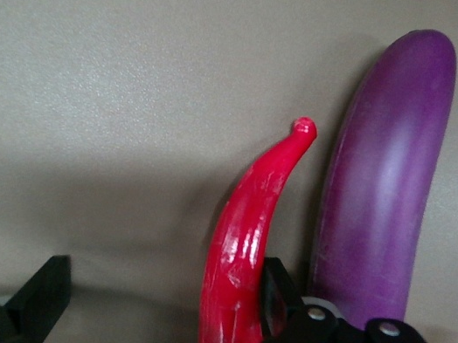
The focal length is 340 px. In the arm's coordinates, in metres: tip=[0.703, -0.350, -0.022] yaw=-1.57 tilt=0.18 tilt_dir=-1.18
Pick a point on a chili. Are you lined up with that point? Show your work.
Chili: at (246, 238)
Where the gripper would land: (166, 265)
Gap right in the image ≈ 0.028 m
Gap up in the image ≈ 0.022 m
Image right, in the arm's axes = (cos(yaw), sin(yaw)) = (cos(-1.57), sin(-1.57)) = (0.001, -1.000)
Image up, in the arm's axes = (-sin(yaw), cos(yaw)) = (1.000, 0.001)
Move = gap right × image right + gap up × image up = 0.028 × (0.001, -1.000) + 0.022 × (1.000, 0.001) = (0.022, -0.028) m
New position = tip + move = (0.703, -0.350) + (0.022, -0.028) = (0.725, -0.378) m
Distance to move = √(0.022² + (-0.028)²) = 0.036 m
Lined up (within 0.02 m)? 0.036 ≥ 0.02, so no
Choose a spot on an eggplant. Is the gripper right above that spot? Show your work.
Eggplant: at (382, 203)
Where the gripper would land: (166, 265)
Gap right in the image ≈ 0.080 m
Gap up in the image ≈ 0.035 m
Image right, in the arm's axes = (cos(yaw), sin(yaw)) = (cos(-1.57), sin(-1.57)) = (0.001, -1.000)
Image up, in the arm's axes = (-sin(yaw), cos(yaw)) = (1.000, 0.001)
Move = gap right × image right + gap up × image up = 0.080 × (0.001, -1.000) + 0.035 × (1.000, 0.001) = (0.035, -0.080) m
New position = tip + move = (0.703, -0.350) + (0.035, -0.080) = (0.738, -0.430) m
Distance to move = √(0.035² + (-0.080)²) = 0.087 m
Lined up (within 0.02 m)? 0.087 ≥ 0.02, so no
